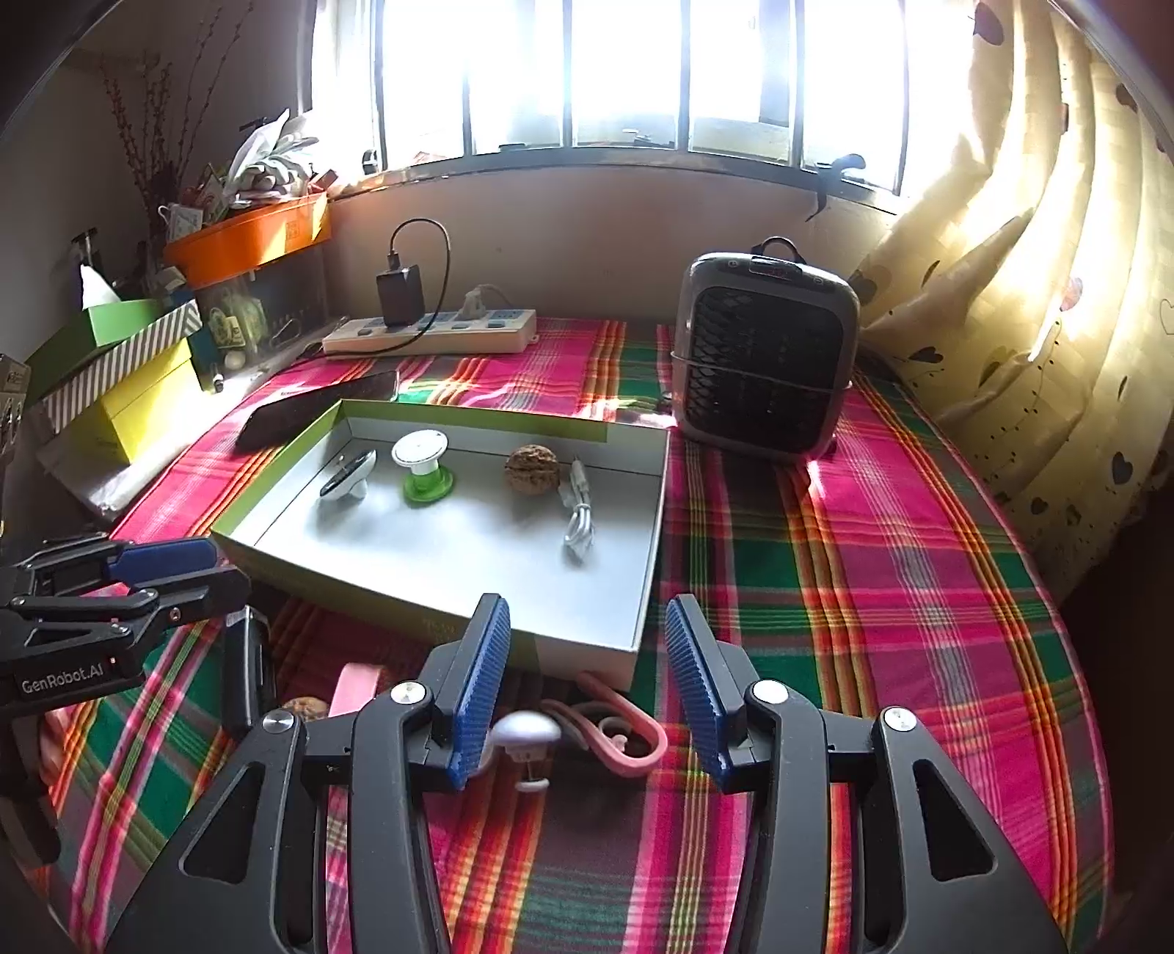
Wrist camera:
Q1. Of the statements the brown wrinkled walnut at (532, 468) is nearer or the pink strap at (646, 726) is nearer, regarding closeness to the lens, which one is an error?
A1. the brown wrinkled walnut is nearer

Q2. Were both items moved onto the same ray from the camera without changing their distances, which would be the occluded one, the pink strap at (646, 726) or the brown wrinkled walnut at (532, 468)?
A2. the brown wrinkled walnut

